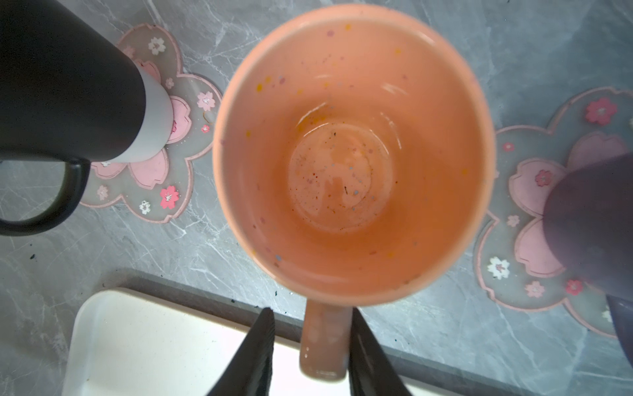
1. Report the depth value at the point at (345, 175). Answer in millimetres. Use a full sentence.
The estimated depth of the point at (345, 175) from the camera is 137 millimetres.
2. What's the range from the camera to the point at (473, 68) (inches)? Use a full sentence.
Seen from the camera, the point at (473, 68) lies at a depth of 6 inches.
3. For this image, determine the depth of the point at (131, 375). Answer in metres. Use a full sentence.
The point at (131, 375) lies at roughly 0.19 metres from the camera.
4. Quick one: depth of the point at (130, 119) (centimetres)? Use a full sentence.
The distance from the camera to the point at (130, 119) is 14 centimetres.
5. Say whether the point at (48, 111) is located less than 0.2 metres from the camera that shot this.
yes
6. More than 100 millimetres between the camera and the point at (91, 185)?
yes
